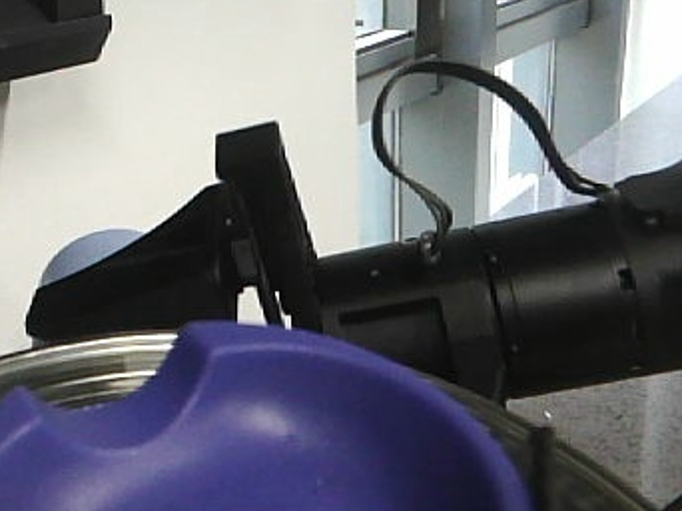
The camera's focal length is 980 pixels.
Query: I need the depth offset of the spot at (x=332, y=222) relative to the spot at (x=477, y=480), please.
Result: 79.0 cm.
Query: Depth check: which is nearer the camera, the spot at (x=338, y=414) or the spot at (x=4, y=244)?
Result: The spot at (x=338, y=414).
Query: The spot at (x=663, y=210) and the spot at (x=4, y=244): distance?
Result: 37.5 cm.
Query: The spot at (x=34, y=38) further away than the spot at (x=595, y=454)?
Result: No.
Query: The spot at (x=663, y=210) — depth?
Result: 30.2 cm.
Query: how far is it the spot at (x=595, y=454) to the spot at (x=34, y=38)
Result: 48.5 cm.
